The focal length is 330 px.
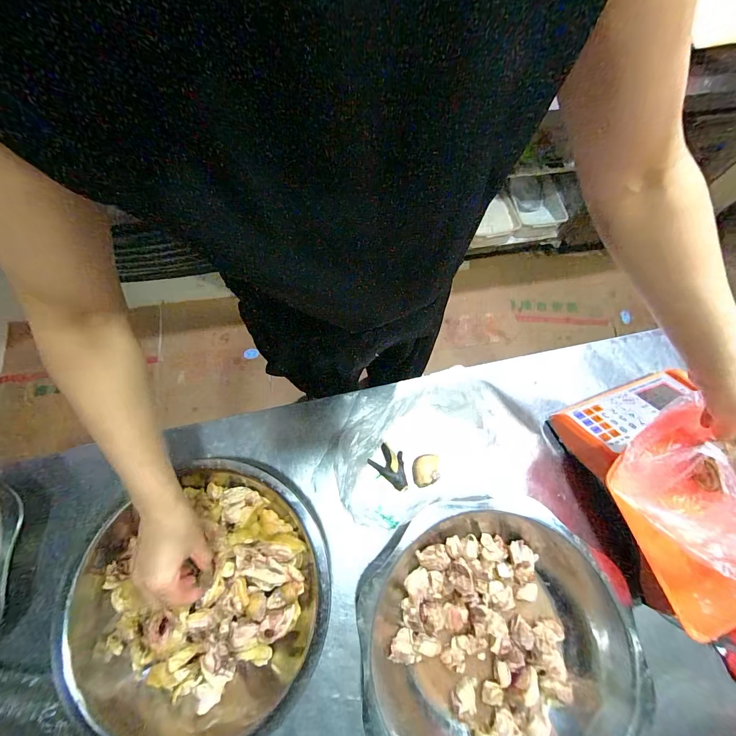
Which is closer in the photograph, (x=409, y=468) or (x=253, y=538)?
(x=253, y=538)

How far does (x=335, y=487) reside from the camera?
0.537 metres

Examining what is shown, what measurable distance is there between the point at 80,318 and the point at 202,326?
128.5cm

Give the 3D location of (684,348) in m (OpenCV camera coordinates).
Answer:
(0.335, -0.020, 0.352)

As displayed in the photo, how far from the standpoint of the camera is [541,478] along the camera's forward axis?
547 millimetres

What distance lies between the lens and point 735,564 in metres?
0.359

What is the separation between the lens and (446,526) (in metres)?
0.501

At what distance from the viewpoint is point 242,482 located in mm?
503

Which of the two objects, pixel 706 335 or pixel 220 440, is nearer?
pixel 706 335

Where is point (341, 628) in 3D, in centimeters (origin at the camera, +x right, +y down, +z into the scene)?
(-3.9, 37.9, 48.3)

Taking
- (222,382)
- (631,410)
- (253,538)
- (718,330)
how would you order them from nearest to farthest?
1. (718,330)
2. (253,538)
3. (631,410)
4. (222,382)

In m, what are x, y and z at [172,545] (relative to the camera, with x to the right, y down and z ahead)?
(-0.217, 0.198, 0.369)

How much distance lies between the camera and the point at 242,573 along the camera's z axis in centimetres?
45.1

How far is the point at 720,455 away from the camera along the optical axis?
0.311 meters

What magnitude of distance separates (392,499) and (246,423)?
27.5 centimetres

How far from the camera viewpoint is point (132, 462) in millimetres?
338

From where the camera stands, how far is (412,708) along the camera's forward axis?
0.429m

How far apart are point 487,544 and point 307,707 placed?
333mm

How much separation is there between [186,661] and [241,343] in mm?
1288

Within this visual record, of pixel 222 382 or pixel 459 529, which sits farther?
pixel 222 382

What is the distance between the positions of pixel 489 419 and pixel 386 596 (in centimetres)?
30.6

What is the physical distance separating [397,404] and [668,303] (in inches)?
13.70

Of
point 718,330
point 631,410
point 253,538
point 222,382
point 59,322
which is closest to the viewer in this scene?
point 59,322
